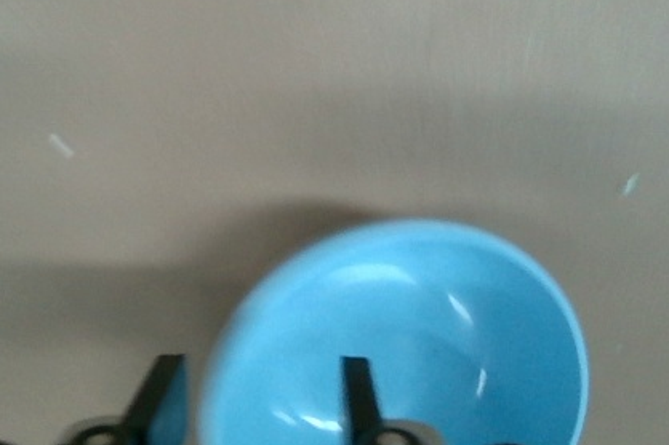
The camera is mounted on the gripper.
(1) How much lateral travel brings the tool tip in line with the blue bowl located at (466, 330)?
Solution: Right by 7.2 cm.
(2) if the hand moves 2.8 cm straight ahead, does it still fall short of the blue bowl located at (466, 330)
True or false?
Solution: True.
